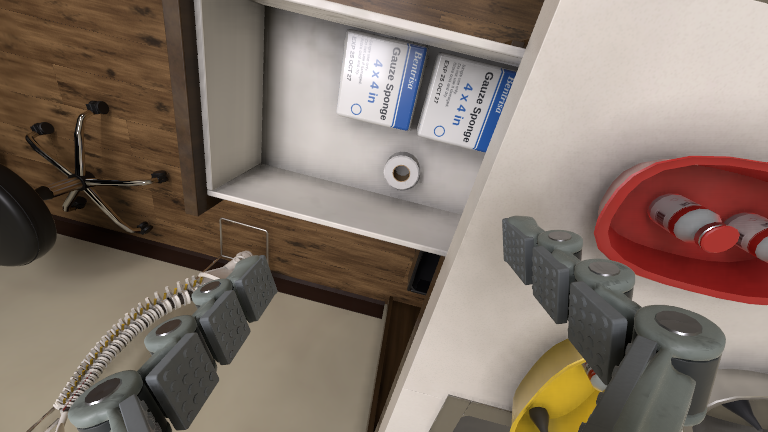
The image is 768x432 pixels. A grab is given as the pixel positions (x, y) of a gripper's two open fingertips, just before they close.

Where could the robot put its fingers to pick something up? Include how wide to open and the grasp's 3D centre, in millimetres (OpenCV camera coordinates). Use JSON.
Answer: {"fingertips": [[655, 241], [713, 192]], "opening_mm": 47, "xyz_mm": [222, 2, 221]}

